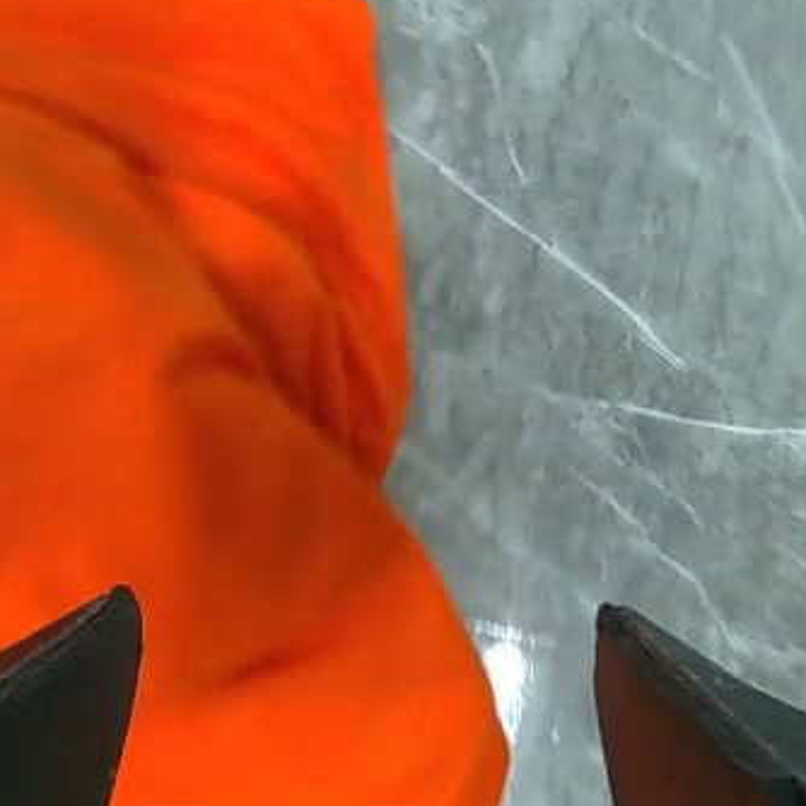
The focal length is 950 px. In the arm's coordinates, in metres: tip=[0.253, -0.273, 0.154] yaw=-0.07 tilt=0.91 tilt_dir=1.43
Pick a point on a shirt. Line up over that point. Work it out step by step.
Shirt: at (44, 360)
Going straight down, the gripper lands at: (345, 586)
Offset right in the picture ≈ -0.066 m
Offset up in the picture ≈ 0.051 m
Picture right, in the arm's axes = (cos(yaw), sin(yaw)) = (cos(-0.07), sin(-0.07)) = (0.998, -0.070)
Picture up, in the arm's axes = (-sin(yaw), cos(yaw)) = (0.070, 0.998)
Move = offset right * picture right + offset up * picture up = -0.066 * (0.998, -0.070) + 0.051 * (0.070, 0.998) = (-0.062, 0.056) m
New position = tip + move = (0.253, -0.273) + (-0.062, 0.056) = (0.191, -0.217) m
Length of the move = sqrt((-0.062)^2 + 0.056^2) = 0.084 m
Already lined up (within 0.02 m)? 0.084 >= 0.02, so no
